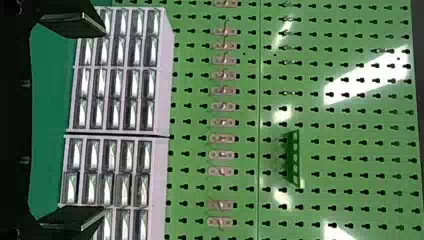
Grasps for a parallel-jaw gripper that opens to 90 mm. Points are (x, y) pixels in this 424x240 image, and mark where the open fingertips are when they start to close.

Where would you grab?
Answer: [[287, 149], [310, 150]]

